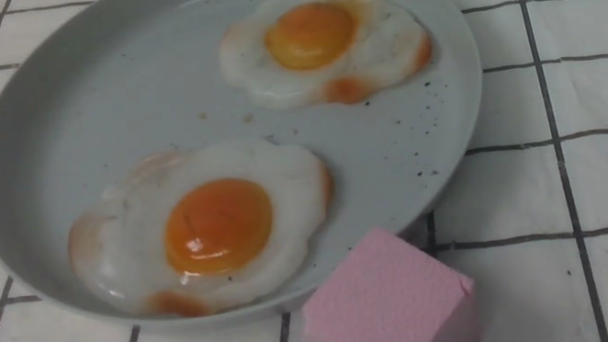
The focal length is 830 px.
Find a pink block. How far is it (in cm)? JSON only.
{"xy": [391, 313], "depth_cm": 20.8}
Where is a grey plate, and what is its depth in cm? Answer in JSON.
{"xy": [94, 89], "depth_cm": 33.9}
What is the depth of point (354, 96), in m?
0.318
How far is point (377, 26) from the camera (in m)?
0.340
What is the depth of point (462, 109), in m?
0.307
